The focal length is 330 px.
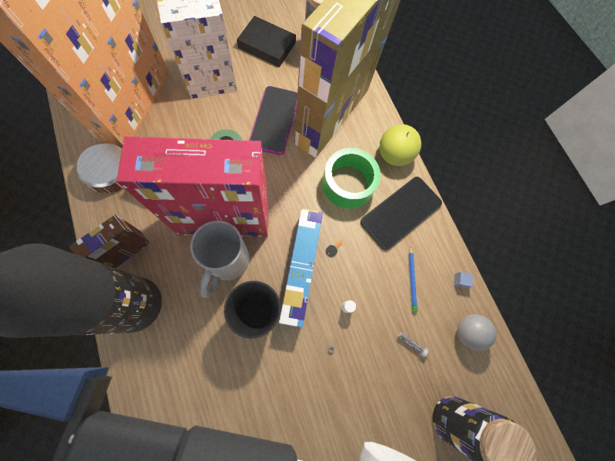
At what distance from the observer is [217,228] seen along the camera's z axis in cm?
49.7

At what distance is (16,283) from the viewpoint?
269 millimetres

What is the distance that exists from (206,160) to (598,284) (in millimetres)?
1988

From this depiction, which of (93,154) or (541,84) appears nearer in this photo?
(93,154)

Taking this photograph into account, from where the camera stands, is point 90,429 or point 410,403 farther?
point 410,403

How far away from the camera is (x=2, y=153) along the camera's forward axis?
1.556 m

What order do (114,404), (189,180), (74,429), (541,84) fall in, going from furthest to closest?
1. (541,84)
2. (114,404)
3. (189,180)
4. (74,429)

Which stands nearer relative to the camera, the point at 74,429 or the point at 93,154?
the point at 74,429

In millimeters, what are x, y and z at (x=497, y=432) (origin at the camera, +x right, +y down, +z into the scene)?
(225, 239, 384)

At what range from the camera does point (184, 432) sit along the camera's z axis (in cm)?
19.8

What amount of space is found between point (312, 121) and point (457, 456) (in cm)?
57.2

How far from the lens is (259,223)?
0.503m

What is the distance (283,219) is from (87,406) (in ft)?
1.406

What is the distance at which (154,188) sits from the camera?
1.222 feet

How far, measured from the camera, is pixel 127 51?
527 mm

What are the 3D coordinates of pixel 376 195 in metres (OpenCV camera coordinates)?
(0.130, -0.066, 0.615)

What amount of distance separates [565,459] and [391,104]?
68.3 cm

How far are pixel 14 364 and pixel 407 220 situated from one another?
1.637 m

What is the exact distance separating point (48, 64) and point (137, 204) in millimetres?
235

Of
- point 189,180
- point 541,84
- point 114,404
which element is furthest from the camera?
point 541,84

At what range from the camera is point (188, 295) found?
539 millimetres

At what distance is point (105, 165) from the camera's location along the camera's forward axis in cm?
55.5

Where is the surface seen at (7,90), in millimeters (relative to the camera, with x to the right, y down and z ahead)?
(-1523, -712, 1651)
